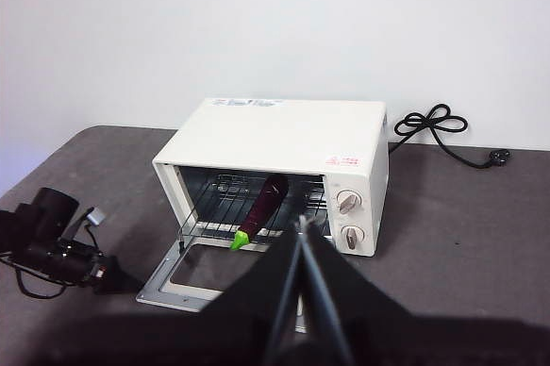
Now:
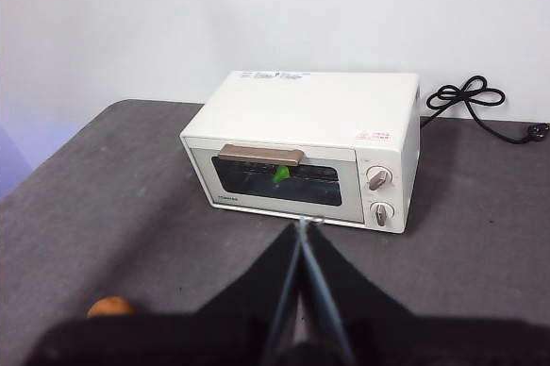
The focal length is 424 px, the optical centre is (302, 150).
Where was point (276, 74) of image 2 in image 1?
[250, 101]
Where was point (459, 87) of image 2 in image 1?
[425, 114]
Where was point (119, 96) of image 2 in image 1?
[90, 122]
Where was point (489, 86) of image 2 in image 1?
[452, 114]
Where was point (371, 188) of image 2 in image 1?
[341, 212]
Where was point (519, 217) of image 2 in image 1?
[483, 239]
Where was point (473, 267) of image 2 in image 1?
[440, 288]
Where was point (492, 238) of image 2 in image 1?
[458, 259]
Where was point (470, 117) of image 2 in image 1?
[435, 143]
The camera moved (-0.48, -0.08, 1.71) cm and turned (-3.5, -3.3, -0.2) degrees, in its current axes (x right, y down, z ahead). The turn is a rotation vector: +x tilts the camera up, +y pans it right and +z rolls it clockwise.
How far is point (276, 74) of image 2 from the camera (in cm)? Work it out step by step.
Match in image 1: (250, 101)
Lens distortion: small
Without the rotation = (250, 101) rotated by (3.5, 3.3, 0.2) degrees = (275, 75)
Shift in x = 275 - 276 = -1 px, too small to triangulate
Estimated depth: about 78.7 cm
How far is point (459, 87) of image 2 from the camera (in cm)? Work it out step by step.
Match in image 1: (425, 114)
Lens distortion: small
Without the rotation = (425, 114) rotated by (3.5, 3.3, 0.2) degrees = (453, 87)
Shift in x = 453 - 459 = -6 px, too small to triangulate
Estimated depth: about 88.7 cm
